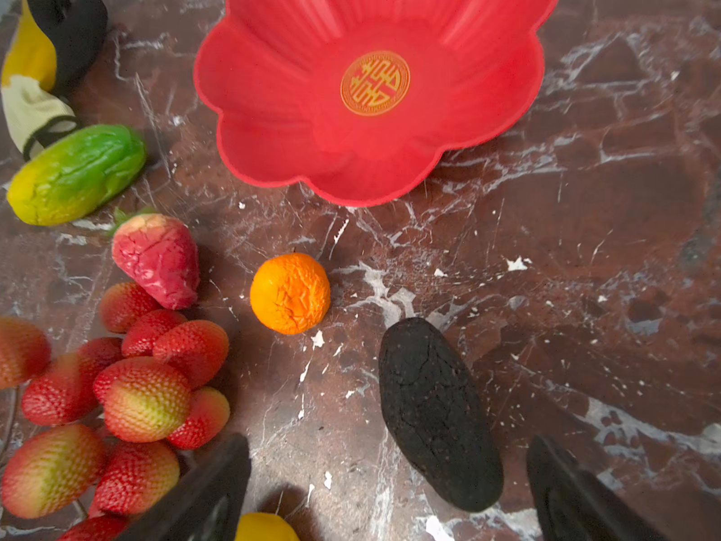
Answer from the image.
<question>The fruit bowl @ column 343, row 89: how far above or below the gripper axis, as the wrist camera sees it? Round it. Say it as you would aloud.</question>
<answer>up ten centimetres</answer>
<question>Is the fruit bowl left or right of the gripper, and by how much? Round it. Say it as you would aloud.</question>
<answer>left three centimetres</answer>
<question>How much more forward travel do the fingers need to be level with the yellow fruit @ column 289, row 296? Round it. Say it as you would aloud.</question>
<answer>ten centimetres</answer>
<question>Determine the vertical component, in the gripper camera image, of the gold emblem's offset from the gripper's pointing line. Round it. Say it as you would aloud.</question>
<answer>up eleven centimetres</answer>
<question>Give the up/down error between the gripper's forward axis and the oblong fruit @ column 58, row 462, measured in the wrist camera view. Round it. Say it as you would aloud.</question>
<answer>down five centimetres</answer>
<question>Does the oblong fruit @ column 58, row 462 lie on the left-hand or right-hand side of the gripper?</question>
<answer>left</answer>
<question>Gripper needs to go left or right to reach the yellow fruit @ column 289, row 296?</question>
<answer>left</answer>
